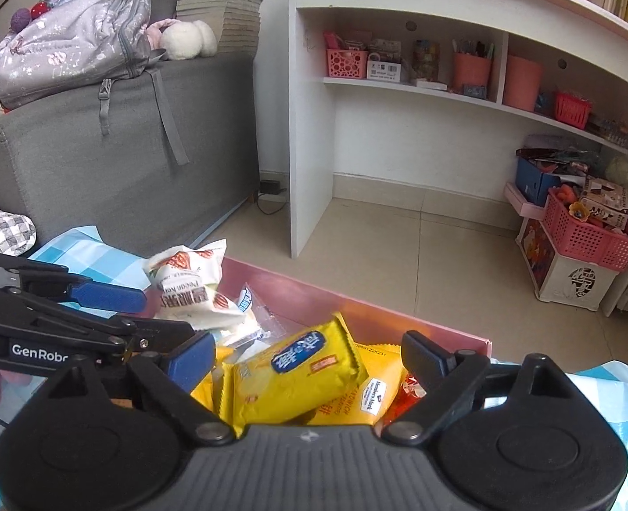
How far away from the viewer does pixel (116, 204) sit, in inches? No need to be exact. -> I'd estimate 21 in.
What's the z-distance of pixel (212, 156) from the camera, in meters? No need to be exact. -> The depth is 0.82 m.
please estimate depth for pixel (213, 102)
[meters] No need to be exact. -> Its depth is about 0.76 m.
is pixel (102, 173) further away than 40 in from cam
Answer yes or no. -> No
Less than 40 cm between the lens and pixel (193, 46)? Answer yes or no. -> No
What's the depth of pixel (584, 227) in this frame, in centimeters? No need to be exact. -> Roughly 57 cm from the viewpoint.
